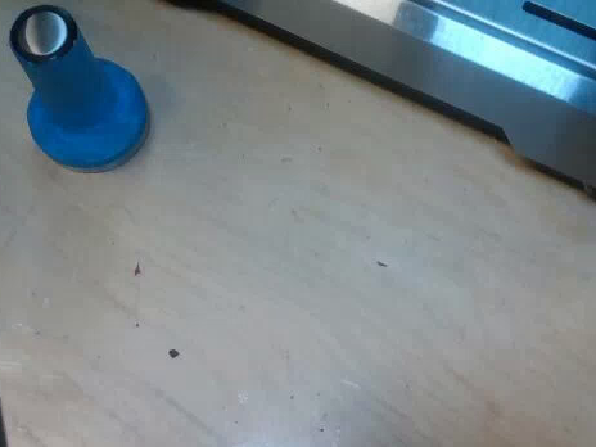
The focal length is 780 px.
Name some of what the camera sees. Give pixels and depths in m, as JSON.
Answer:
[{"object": "tamper", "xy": [78, 93], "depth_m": 0.308}]

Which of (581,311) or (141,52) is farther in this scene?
(141,52)

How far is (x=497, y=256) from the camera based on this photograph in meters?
0.332

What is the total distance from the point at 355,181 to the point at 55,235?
130 mm

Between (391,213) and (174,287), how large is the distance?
9.8 cm

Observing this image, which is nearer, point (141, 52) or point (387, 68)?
point (387, 68)

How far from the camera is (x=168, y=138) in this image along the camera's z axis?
13.82 inches

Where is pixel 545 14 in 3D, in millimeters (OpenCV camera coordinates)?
(94, -79, 305)

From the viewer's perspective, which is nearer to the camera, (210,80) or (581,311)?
(581,311)

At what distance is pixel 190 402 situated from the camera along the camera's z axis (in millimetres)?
311

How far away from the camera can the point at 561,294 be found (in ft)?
1.069

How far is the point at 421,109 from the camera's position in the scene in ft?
1.166

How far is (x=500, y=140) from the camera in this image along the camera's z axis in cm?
35.0

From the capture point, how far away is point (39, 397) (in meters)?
0.312

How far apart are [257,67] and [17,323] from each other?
6.04 inches

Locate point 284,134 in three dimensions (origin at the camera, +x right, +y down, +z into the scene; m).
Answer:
(-0.006, -0.040, 0.352)

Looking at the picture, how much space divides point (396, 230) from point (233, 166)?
7.7cm

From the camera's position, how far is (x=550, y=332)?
320 millimetres
